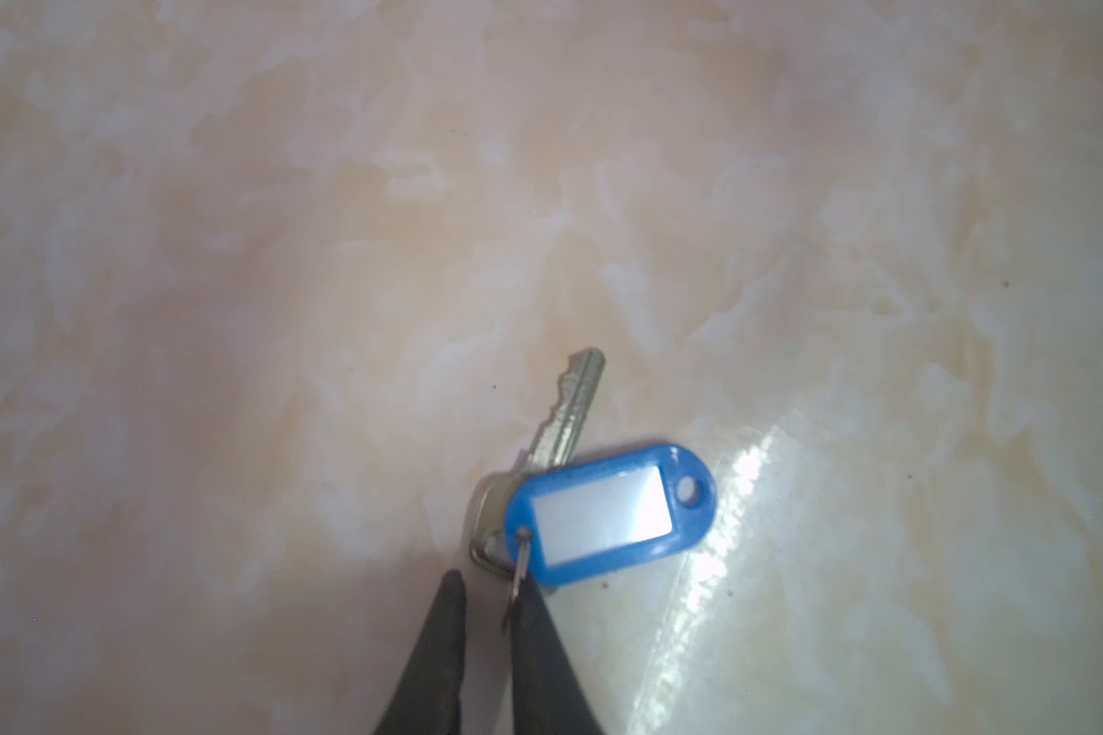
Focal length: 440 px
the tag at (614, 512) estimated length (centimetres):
4.8
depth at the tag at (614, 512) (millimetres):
97
